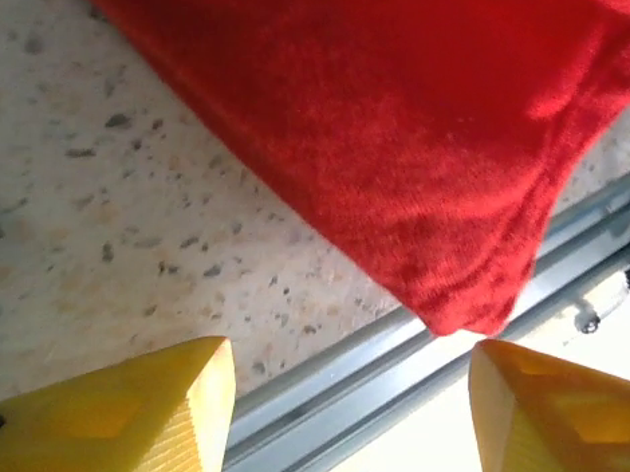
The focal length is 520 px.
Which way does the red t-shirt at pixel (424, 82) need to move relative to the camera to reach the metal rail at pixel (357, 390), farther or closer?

farther

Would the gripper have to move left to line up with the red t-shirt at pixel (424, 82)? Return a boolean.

false

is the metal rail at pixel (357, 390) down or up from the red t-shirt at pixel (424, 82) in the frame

down

